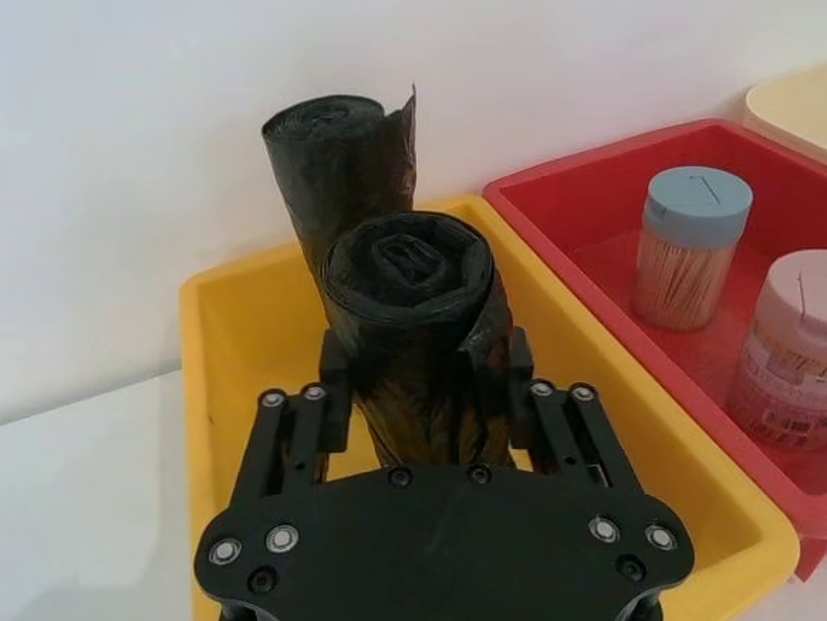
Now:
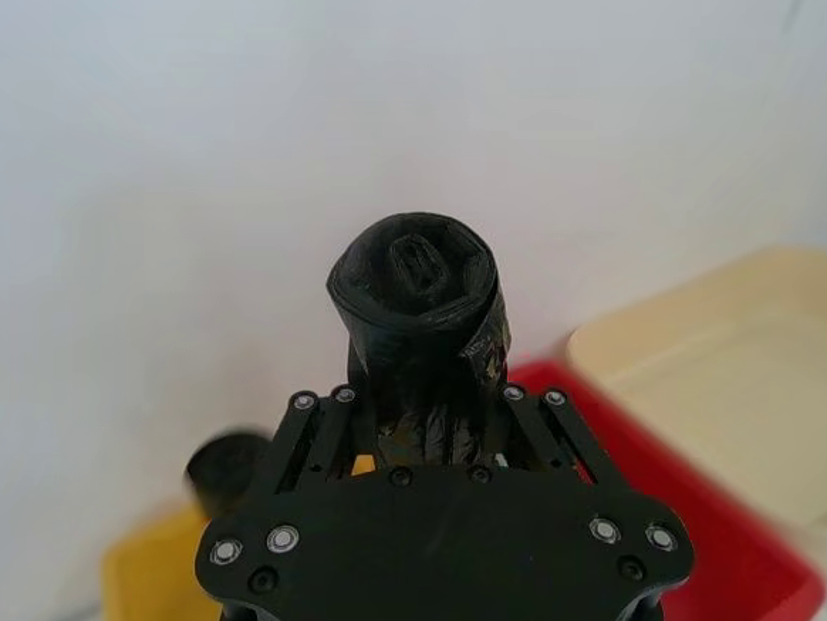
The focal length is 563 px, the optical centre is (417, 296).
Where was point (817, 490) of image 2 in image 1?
out of view
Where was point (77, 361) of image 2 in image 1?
[135, 29]
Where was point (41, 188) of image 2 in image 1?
out of view
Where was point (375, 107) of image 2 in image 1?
out of view
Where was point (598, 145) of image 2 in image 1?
out of view
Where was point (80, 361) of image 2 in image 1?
[139, 29]
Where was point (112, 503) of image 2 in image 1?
[190, 237]
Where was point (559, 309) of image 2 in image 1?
[733, 51]
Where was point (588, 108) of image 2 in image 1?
out of view
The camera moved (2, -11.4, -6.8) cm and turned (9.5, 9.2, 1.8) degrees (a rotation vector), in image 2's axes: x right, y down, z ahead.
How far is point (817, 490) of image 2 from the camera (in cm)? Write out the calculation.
Match in image 1: out of view, so can't triangulate
Estimated depth ≈ 43.8 cm
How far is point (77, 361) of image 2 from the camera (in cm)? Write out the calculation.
Match in image 1: (135, 29)
Lens distortion: small
Corrected for the turn = (135, 29) rotated by (-9.5, -9.2, -1.8) degrees = (27, 127)
Parallax in y = 127 - 361 = -234 px
Pixels from centre = 127 - 296 = -169 px
Depth = (focal length × move down - pixels from centre × move ahead) / parallax = (563 × (-11.4) - (-169) × (-6.8)) / (-234) = (-6418.2 - 1149.2) / (-234) = -7567.4 / (-234) = 32.3 cm
